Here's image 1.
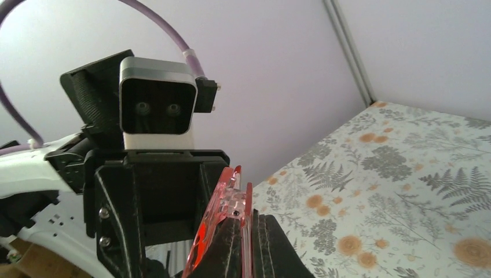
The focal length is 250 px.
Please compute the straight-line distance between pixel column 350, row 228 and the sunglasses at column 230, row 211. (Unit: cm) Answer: 46.6
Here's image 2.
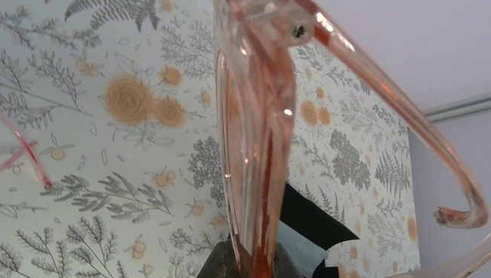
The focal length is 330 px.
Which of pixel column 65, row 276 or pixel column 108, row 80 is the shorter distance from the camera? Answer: pixel column 65, row 276
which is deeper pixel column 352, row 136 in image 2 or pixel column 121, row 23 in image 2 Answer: pixel column 352, row 136 in image 2
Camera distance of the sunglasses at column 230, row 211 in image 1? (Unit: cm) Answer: 8.5
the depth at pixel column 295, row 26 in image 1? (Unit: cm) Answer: 71.5
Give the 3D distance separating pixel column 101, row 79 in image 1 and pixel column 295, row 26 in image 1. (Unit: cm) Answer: 63.8
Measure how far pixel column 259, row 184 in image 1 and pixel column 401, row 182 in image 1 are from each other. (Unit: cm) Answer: 38.5
